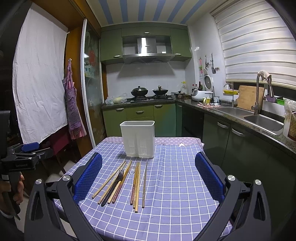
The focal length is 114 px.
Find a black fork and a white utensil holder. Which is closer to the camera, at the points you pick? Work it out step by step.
Black fork: pixel (112, 187), depth ≈ 33.1 cm
White utensil holder: pixel (138, 139), depth ≈ 47.7 cm
Depths: 33.1 < 47.7
Closer to the camera: black fork
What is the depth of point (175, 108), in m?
1.955
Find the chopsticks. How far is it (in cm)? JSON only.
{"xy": [138, 187], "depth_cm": 32.8}
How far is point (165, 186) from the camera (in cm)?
32.6
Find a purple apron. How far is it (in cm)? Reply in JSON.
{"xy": [73, 111], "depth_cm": 119.1}
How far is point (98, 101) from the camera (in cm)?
174.9
